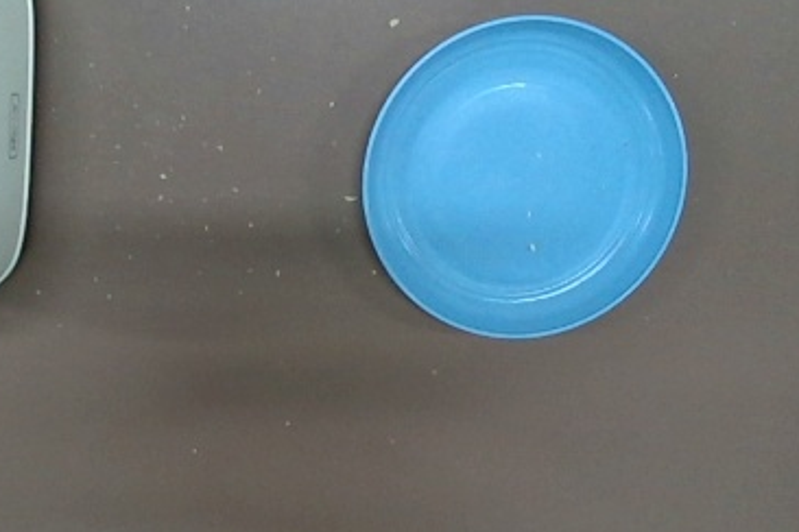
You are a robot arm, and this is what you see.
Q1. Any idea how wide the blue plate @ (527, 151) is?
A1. Just about 19.8 cm.

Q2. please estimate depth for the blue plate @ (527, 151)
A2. 52.9 cm from the camera.

